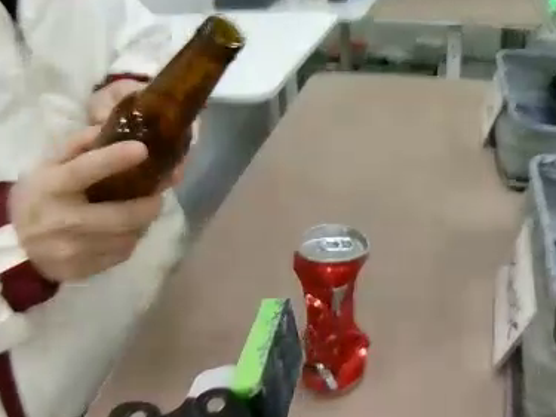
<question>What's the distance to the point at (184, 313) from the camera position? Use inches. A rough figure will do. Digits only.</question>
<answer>20</answer>
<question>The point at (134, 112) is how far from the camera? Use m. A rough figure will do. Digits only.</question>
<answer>0.32</answer>
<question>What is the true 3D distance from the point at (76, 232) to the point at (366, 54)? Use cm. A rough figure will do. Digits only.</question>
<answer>294</answer>
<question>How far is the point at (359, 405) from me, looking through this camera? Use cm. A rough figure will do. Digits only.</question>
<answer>39</answer>
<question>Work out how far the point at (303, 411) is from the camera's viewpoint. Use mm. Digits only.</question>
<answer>395</answer>
